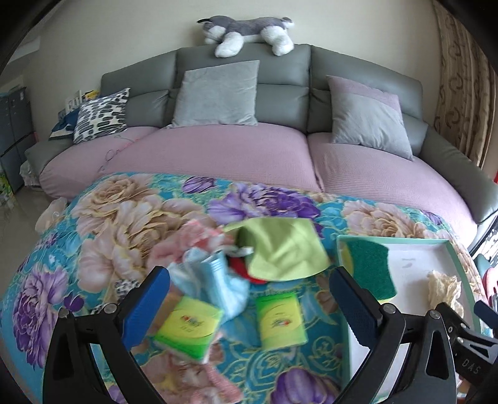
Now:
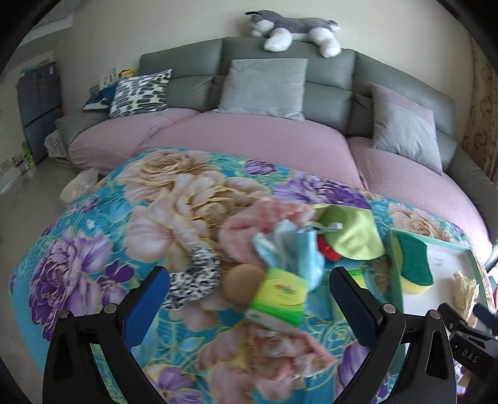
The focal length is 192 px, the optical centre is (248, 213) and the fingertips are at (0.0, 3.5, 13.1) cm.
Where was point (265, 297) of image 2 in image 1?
[168, 330]
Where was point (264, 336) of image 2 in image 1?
[176, 364]
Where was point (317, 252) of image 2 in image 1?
[233, 277]
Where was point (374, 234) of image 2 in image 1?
[316, 245]
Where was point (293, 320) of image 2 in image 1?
[192, 353]
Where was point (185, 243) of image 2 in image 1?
[121, 273]
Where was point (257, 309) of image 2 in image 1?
[160, 341]
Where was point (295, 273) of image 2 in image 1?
[208, 301]
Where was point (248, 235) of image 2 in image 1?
[166, 264]
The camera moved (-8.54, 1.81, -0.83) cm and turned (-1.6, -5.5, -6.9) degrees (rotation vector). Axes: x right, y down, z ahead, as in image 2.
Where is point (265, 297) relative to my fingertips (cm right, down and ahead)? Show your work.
In image 1: (168, 330)
Lens distortion: too large to triangulate
Depth ≈ 15.7 cm
Right of the camera ≈ 1.5 cm
Down from the camera ≈ 7.4 cm
Offset = (right, down, depth) - fingertips = (1.5, 7.4, 15.7) - (0.0, 3.5, 13.1) = (1.5, 3.9, 2.6) cm
Would the fingertips close on that exact spot? no
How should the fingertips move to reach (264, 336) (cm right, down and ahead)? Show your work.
In image 1: (176, 364)
Lens distortion: too large to triangulate
Depth ≈ 14.6 cm
Right of the camera ≈ 1.5 cm
Down from the camera ≈ 11.0 cm
Offset = (right, down, depth) - fingertips = (1.5, 11.0, 14.6) - (0.0, 3.5, 13.1) = (1.5, 7.5, 1.5) cm
Would the fingertips close on that exact spot? no
